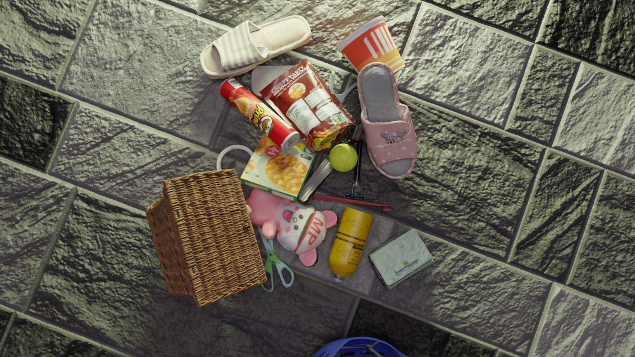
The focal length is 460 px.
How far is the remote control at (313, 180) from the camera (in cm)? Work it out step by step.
Opposite edges: (330, 162), (300, 201)
Real size across the view ≈ 11.2 cm
Size in pixels = √((330 - 300)² + (201 - 162)²) = 49 px
Distance = focal length × real size / size in pixels = 460 × 11.2 / 49 = 105.1 cm
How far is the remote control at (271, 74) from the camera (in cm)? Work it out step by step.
Opposite edges: (258, 96), (292, 65)
Real size across the view ≈ 10.9 cm
Size in pixels = √((292 - 258)² + (96 - 65)²) = 46 px
Distance = focal length × real size / size in pixels = 460 × 10.9 / 46 = 109.0 cm
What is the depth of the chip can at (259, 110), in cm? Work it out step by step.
Opposite edges: (224, 80), (293, 145)
Real size across the view ≈ 21.5 cm
Size in pixels = √((293 - 224)² + (145 - 80)²) = 95 px
Distance = focal length × real size / size in pixels = 460 × 21.5 / 95 = 104.1 cm
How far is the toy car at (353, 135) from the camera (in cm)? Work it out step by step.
Opposite edges: (361, 123), (346, 143)
Real size across the view ≈ 5.6 cm
Size in pixels = √((361 - 346)² + (143 - 123)²) = 25 px
Distance = focal length × real size / size in pixels = 460 × 5.6 / 25 = 103.0 cm
